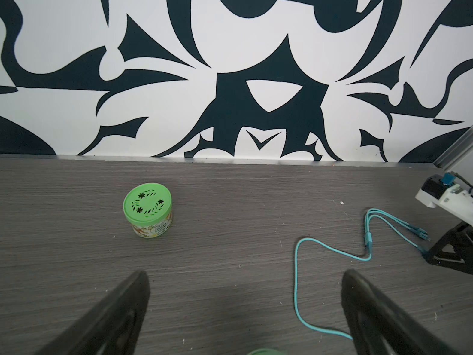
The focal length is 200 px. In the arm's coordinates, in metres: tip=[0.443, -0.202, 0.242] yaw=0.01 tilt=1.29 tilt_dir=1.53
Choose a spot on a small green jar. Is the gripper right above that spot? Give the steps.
Small green jar: pixel (147, 212)
Going straight down, the gripper lands at: (210, 353)
Error right in the image ≈ -0.112 m
Error up in the image ≈ 0.141 m
Image right, in the arm's axes = (cos(yaw), sin(yaw)) = (cos(0.01), sin(0.01)) = (1.000, 0.010)
Image up, in the arm's axes = (-sin(yaw), cos(yaw)) = (-0.010, 1.000)
Move = error right × image right + error up × image up = -0.112 × (1.000, 0.010) + 0.141 × (-0.010, 1.000) = (-0.113, 0.140) m
Target = tip + move = (0.443, -0.202) + (-0.113, 0.140) = (0.330, -0.062) m
Length of the move = √((-0.113)² + 0.140²) = 0.180 m
Lined up (within 0.02 m)? 0.180 ≥ 0.02, so no
